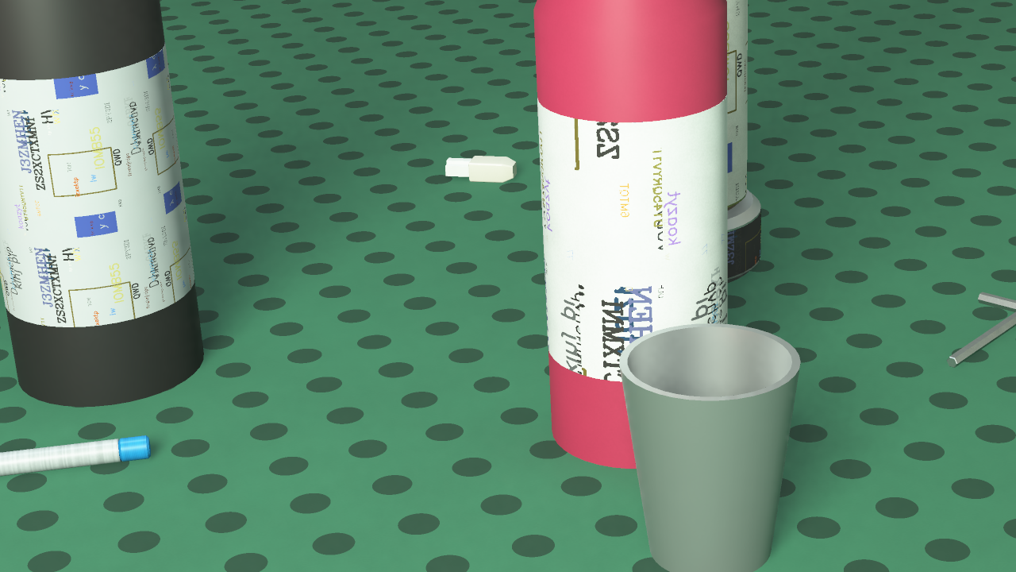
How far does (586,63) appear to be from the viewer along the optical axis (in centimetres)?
68.5

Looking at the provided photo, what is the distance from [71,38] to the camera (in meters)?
0.761

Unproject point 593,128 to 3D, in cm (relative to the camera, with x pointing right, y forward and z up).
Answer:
(3.3, 69.4, 6.1)

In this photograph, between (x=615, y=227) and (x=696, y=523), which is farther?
(x=615, y=227)

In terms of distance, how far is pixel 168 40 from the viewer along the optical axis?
4.687ft

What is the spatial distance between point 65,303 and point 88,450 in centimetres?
7.6

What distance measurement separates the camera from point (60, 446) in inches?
30.25

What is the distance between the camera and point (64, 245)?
0.795 metres

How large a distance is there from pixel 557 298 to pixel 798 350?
0.159 m

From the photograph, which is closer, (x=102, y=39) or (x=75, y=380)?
(x=102, y=39)

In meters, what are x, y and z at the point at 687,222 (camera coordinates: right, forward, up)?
(0.071, 0.709, 0.025)

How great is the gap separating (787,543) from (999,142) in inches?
19.52

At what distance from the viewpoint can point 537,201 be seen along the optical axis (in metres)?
1.048

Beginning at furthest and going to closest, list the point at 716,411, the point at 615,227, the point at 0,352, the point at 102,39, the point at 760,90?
the point at 760,90
the point at 0,352
the point at 102,39
the point at 615,227
the point at 716,411

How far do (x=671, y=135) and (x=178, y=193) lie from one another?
0.829 feet

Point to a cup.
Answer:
[710, 441]

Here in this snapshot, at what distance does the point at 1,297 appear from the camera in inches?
37.48

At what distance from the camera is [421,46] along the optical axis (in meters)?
1.374
